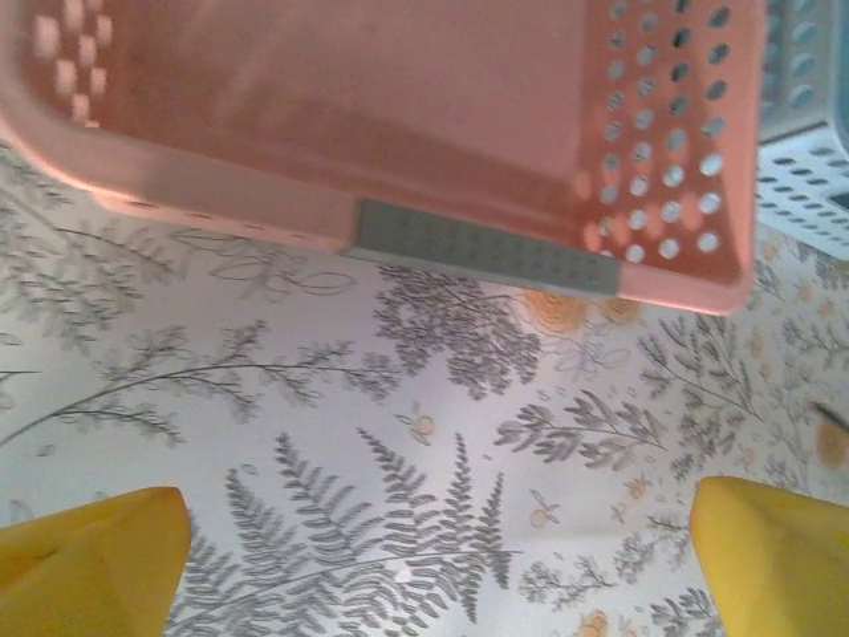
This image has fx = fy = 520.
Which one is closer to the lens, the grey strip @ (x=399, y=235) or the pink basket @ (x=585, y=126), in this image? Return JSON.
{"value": "grey strip"}

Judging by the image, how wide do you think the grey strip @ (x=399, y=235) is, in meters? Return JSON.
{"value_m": 0.012}

